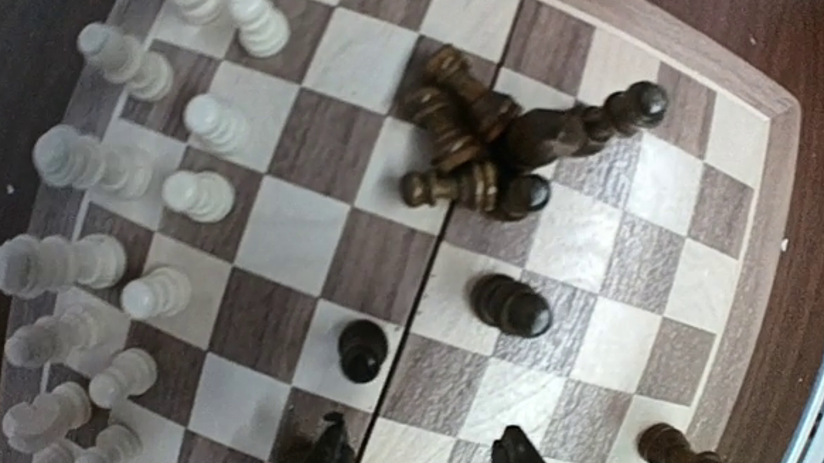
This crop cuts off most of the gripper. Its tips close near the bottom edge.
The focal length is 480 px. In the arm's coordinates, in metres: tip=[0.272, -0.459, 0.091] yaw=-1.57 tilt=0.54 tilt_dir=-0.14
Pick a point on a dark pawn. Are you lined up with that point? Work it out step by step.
Dark pawn: pixel (361, 350)
Where the gripper would land: (410, 384)
Gap right in the image ≈ -0.014 m
Gap up in the image ≈ 0.017 m
Image right, in the arm's axes = (cos(yaw), sin(yaw)) = (cos(-1.57), sin(-1.57)) = (0.001, -1.000)
Image up, in the arm's axes = (-sin(yaw), cos(yaw)) = (1.000, 0.001)
Move = gap right × image right + gap up × image up = -0.014 × (0.001, -1.000) + 0.017 × (1.000, 0.001) = (0.017, 0.014) m
New position = tip + move = (0.272, -0.459) + (0.017, 0.014) = (0.289, -0.445) m
Length of the move = √(0.017² + 0.014²) = 0.022 m
Lined up (within 0.02 m)? 0.022 ≥ 0.02, so no
